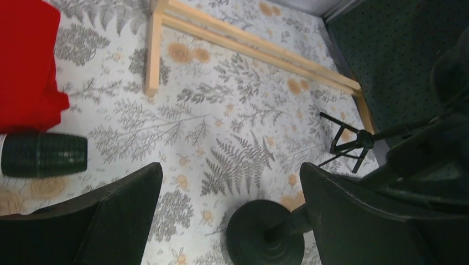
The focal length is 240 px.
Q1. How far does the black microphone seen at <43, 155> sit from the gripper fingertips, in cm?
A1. 17.9 cm.

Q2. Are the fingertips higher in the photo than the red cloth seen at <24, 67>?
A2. No.

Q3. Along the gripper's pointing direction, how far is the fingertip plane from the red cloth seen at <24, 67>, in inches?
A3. 4.4 in.

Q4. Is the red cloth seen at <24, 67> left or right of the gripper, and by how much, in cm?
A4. Left: 20.0 cm.

